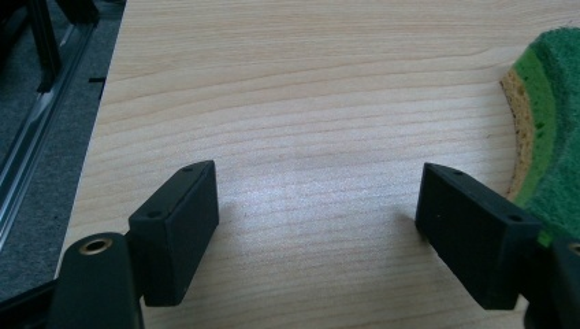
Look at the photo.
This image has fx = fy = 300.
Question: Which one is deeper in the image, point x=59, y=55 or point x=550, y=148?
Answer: point x=59, y=55

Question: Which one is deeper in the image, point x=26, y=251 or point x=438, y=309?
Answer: point x=26, y=251

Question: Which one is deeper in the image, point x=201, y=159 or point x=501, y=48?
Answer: point x=501, y=48

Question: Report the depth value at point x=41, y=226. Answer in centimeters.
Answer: 101.5

